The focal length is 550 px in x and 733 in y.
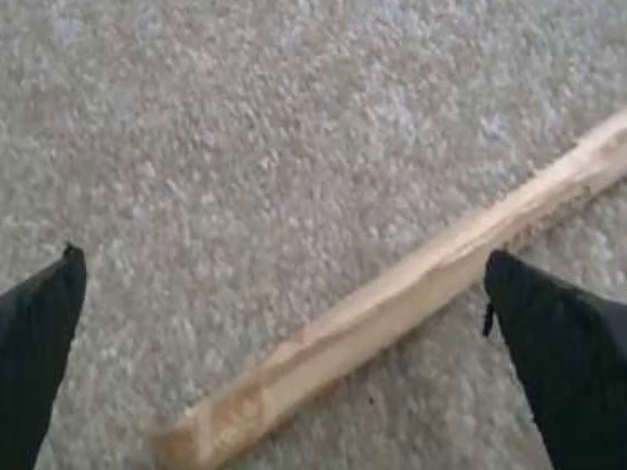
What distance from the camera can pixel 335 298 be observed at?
168mm

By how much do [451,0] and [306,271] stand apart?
125mm

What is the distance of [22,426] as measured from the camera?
0.300 feet

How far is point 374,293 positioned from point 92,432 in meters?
0.08

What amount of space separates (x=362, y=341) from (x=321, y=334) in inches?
0.45

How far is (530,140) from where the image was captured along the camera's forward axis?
0.663ft

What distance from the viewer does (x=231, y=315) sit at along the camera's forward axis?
0.538ft

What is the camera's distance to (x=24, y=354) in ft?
0.30

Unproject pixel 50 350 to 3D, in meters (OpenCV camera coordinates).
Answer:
(-0.054, 0.018, 0.105)

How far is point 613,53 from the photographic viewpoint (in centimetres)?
22.6

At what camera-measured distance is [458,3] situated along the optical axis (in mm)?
243

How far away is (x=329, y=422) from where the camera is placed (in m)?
0.15

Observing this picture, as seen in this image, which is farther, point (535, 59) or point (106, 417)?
point (535, 59)

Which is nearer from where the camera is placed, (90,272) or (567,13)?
(90,272)

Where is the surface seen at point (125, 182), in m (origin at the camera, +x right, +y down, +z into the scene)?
(-0.068, -0.014, 0.191)

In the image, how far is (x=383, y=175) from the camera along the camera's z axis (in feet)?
0.64

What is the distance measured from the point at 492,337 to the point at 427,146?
0.06 meters

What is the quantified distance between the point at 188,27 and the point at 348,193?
99 millimetres

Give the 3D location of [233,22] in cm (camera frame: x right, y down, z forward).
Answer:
(-3.5, -6.9, 23.7)

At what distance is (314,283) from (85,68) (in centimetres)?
12.6

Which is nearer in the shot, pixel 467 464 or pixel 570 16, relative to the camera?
pixel 467 464
